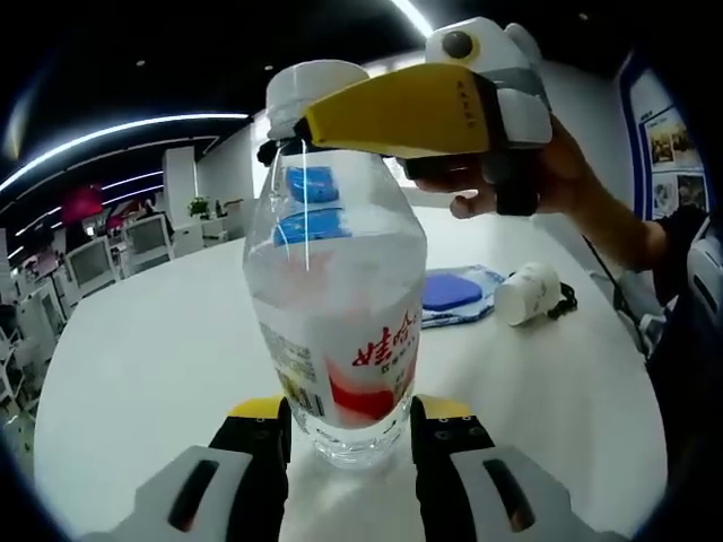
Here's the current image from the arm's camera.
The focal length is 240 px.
How far from the camera would you say the blue cloth @ (452,291) is in millimetres? A rough figure will do. Reply in plain English.
Roughly 302 mm.

Can you tell if the point at (252,184) is more than 2000 mm away from the camera? Reply YES or NO.
YES.

Depth comparison between the point at (255,412) and the point at (194,131): which is farther? Reply in plain English.
The point at (194,131) is deeper.

Let me know the depth of the white cup @ (529,294). [millimetres] A rough figure will do. Reply in plain English.
It's roughly 221 mm from the lens.

Can you tell if the point at (499,368) is more than 100 mm away from the camera? Reply YES or NO.
YES.

Do you think the point at (347,424) or the point at (215,122) is closer to the camera? Reply in plain English.
The point at (347,424), by the look of it.

